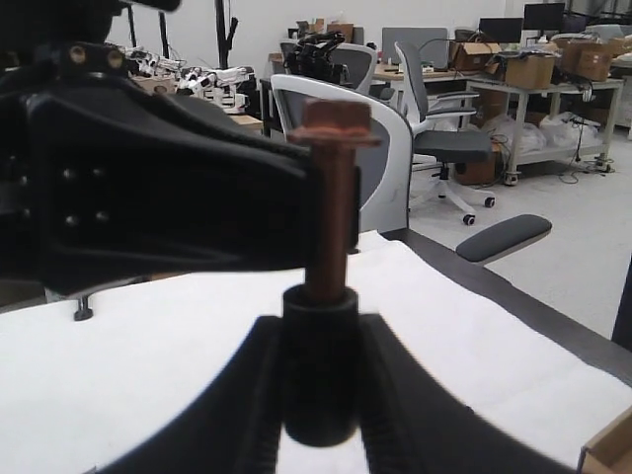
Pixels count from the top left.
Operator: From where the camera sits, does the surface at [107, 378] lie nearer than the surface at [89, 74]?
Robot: no
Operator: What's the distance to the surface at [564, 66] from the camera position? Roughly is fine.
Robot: 346 centimeters
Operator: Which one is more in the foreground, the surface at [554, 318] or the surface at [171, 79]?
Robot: the surface at [554, 318]
